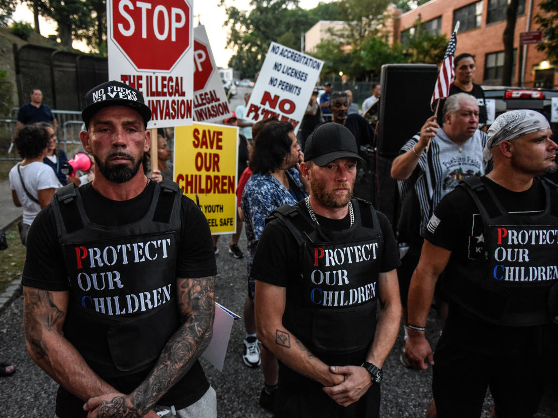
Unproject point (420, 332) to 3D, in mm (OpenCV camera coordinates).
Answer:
(823, 715, 2514)

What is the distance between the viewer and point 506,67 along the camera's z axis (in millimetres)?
15032

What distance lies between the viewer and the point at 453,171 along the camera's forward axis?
3.59 m

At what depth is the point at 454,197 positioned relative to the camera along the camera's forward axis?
2.42 meters

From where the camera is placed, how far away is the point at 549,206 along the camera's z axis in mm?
2344

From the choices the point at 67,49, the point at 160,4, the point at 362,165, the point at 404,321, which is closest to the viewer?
the point at 160,4

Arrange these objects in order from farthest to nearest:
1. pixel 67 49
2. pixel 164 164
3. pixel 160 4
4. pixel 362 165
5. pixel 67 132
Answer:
pixel 67 49 → pixel 67 132 → pixel 362 165 → pixel 164 164 → pixel 160 4

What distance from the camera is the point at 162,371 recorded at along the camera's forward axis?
184 centimetres

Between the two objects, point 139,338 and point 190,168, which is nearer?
point 139,338

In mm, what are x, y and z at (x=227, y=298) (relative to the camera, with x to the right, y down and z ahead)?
(-593, 1027, 4949)

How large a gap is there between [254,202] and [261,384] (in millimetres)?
1526

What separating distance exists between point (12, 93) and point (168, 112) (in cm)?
1186

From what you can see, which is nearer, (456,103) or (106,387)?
(106,387)

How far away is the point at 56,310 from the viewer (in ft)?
6.00

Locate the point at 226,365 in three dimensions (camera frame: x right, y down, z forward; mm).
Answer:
(-453, 1367, 3748)

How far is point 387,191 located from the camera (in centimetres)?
602

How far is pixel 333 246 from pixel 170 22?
2306 millimetres

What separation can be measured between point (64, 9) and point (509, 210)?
34468mm

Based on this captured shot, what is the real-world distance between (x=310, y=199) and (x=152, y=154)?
155 cm

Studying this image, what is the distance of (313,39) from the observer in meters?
69.9

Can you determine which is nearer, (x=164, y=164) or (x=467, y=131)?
(x=467, y=131)

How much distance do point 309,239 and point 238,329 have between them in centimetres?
259

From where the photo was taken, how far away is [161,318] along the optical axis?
1.92 meters
